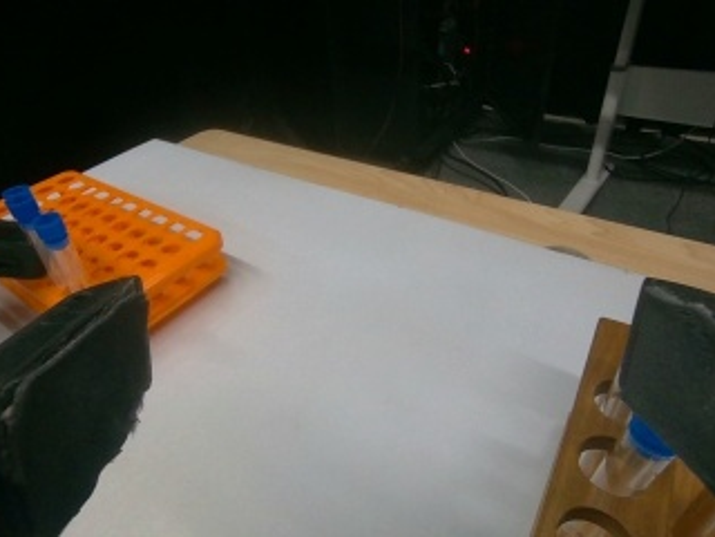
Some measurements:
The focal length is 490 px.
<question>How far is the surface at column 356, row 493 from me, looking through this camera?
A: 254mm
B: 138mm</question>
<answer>A</answer>
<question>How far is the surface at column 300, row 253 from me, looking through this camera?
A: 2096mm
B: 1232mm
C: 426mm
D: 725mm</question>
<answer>C</answer>
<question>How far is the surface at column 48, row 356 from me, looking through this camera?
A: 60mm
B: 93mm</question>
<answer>A</answer>
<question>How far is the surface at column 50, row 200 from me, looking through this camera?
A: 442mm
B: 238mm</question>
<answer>A</answer>
